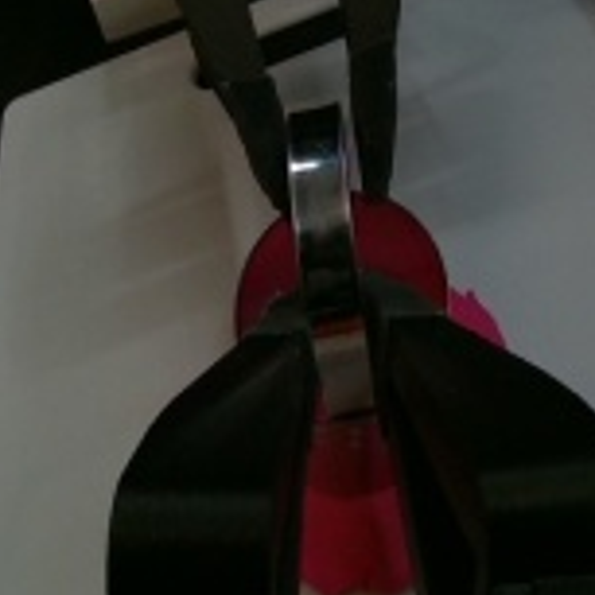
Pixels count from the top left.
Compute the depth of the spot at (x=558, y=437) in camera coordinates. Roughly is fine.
8 cm
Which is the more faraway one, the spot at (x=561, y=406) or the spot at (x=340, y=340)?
the spot at (x=340, y=340)
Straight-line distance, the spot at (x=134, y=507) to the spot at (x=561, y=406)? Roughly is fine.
6 cm
